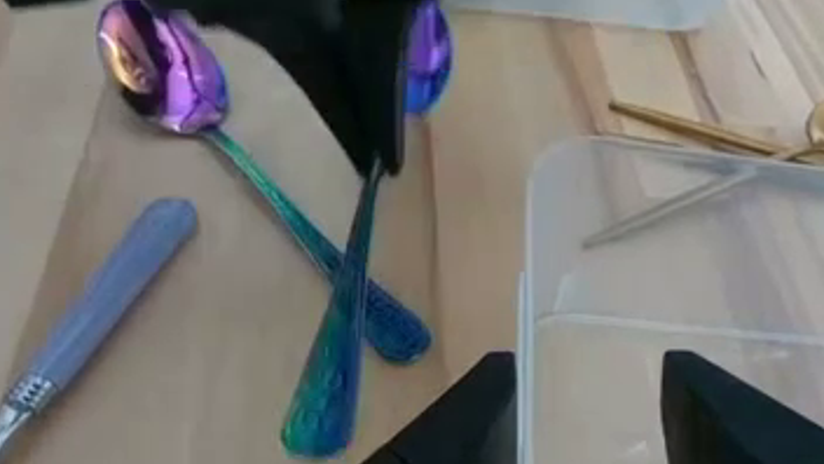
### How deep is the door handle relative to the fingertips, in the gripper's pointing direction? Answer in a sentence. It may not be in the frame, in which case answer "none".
none

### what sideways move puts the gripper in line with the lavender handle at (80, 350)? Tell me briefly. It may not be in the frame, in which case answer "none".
6.0 inches to the left, roughly.

